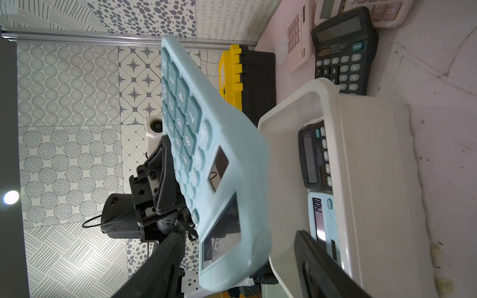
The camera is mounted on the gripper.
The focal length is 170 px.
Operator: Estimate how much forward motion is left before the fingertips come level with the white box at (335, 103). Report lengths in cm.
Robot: 10.3 centimeters
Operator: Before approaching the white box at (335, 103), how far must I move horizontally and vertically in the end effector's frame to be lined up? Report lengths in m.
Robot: 0.096 meters right, then 0.049 meters up
